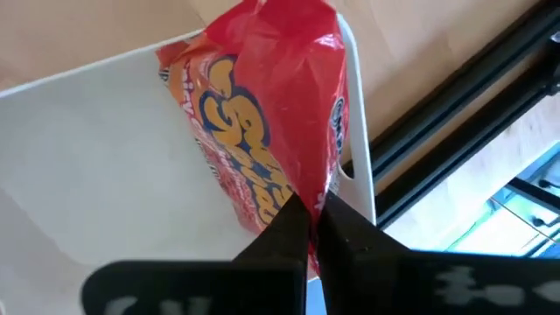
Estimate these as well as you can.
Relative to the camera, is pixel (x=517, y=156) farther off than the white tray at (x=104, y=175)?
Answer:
Yes.
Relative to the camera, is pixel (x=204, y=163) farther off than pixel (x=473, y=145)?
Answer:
No.
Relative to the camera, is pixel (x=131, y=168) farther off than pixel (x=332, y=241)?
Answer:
Yes.
